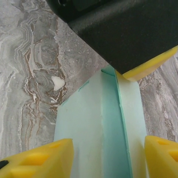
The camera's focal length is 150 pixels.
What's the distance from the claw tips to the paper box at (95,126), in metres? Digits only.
0.015
